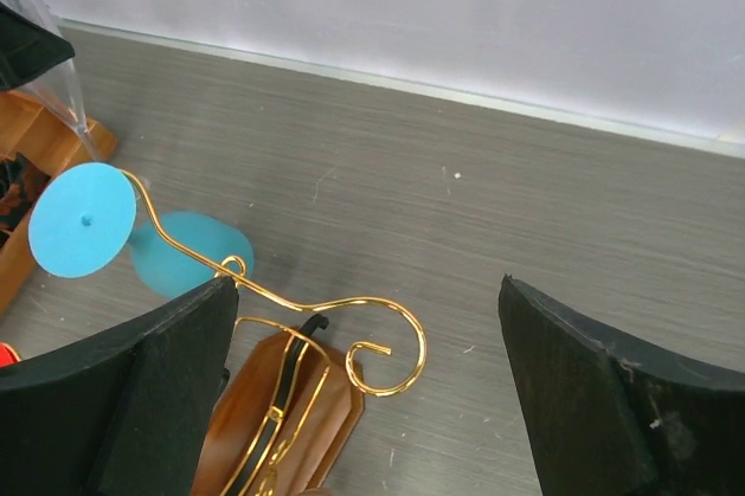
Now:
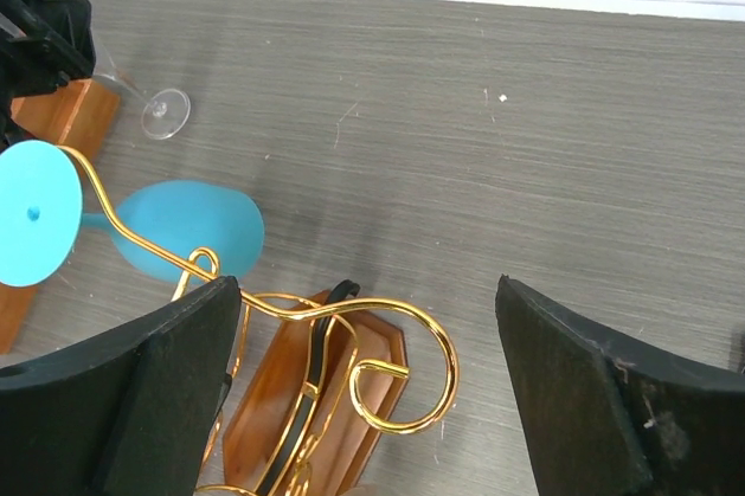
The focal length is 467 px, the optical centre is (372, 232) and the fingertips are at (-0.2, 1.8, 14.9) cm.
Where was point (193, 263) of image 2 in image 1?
[225, 267]
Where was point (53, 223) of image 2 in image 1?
[104, 230]
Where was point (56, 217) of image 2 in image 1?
[107, 225]
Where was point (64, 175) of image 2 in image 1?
[120, 193]
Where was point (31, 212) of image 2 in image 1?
[84, 219]
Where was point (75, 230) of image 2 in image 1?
[125, 237]
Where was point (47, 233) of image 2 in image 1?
[96, 237]
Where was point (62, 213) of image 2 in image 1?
[113, 222]
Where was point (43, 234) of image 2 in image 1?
[92, 238]
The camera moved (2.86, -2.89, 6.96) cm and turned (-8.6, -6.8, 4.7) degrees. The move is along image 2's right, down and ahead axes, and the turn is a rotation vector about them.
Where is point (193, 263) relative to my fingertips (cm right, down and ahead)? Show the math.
Match in image 1: (225, 267)
Lens distortion: small
Without the rotation = (225, 267) rotated by (8.6, 6.8, -4.7) degrees = (285, 206)
Disparity in x = 285 - 193 = 92 px
Pixels from centre = 285 - 372 = -87 px
Depth = (focal length × move right - pixels from centre × move ahead) / disparity = (467 × 2.86 - (-87) × 6.96) / 92 = (1335.62 - (-605.52)) / 92 = 1941.14 / 92 = 21.1 cm
Right of the camera = (x - centre x) × depth / focal length = (193 - 372) × 21.1 / 467 = -8.1 cm
Down from the camera = (y - centre y) × depth / focal length = (263 - 232) × 21.1 / 467 = 1.4 cm
Offset = (right, down, depth) - fingertips = (-8.1, 1.4, 21.1) - (-0.2, 1.8, 14.9) = (-7.9, -0.4, 6.2) cm
Between the fingers? no
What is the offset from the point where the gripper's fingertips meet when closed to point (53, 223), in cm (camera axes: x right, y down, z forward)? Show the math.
Match in image 1: (104, 230)
Lens distortion: small
Without the rotation = (104, 230) rotated by (8.6, 6.8, -4.7) degrees = (169, 180)
Disparity in x = 169 - 53 = 116 px
Pixels from centre = 169 - 372 = -203 px
Depth = (focal length × move right - pixels from centre × move ahead) / disparity = (467 × 2.86 - (-203) × 6.96) / 116 = (1335.62 - (-1412.88)) / 116 = 2748.5 / 116 = 23.7 cm
Right of the camera ≈ -16.4 cm
Down from the camera ≈ -0.5 cm
Offset = (right, down, depth) - fingertips = (-16.4, -0.5, 23.7) - (-0.2, 1.8, 14.9) = (-16.2, -2.3, 8.8) cm
Between the fingers? no
